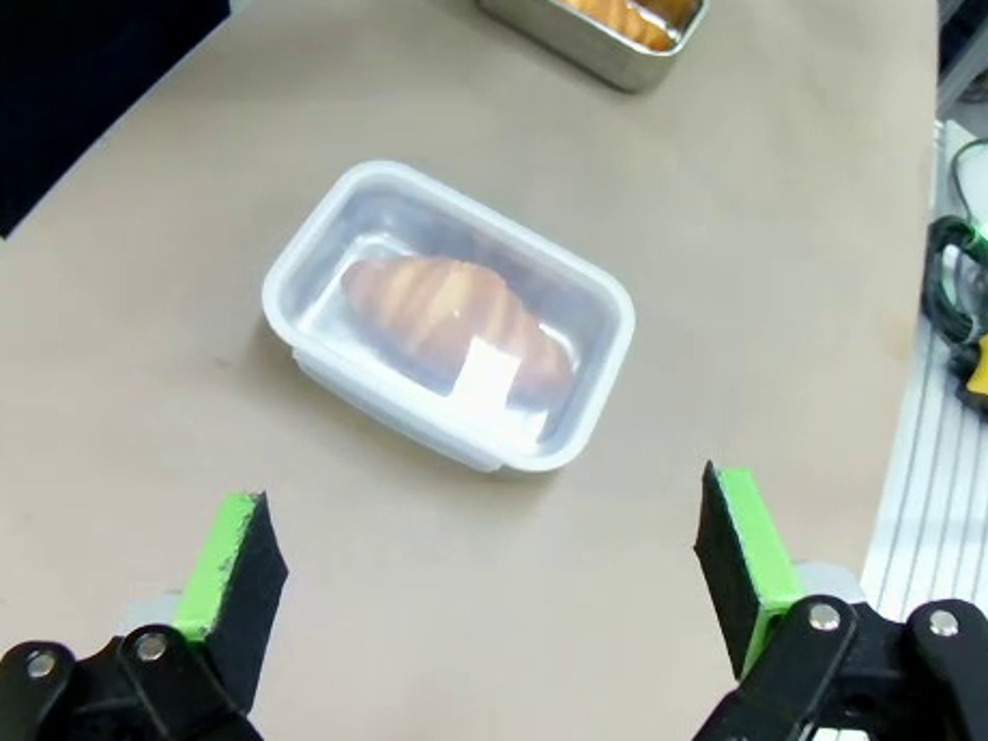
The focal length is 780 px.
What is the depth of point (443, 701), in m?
0.37
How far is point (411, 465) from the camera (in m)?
0.43
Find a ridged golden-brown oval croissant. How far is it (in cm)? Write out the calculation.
Location: (430, 303)
Edge pixels: (353, 305), (550, 338)
Apparent span = sqrt((550 - 353)^2 + (338 - 305)^2) = 200 px
Actual span ≈ 12.1 cm
Distance from the camera = focal length * actual span / apparent span = 780 * 12.1 / 200 = 47.2 cm
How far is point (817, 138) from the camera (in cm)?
65.1
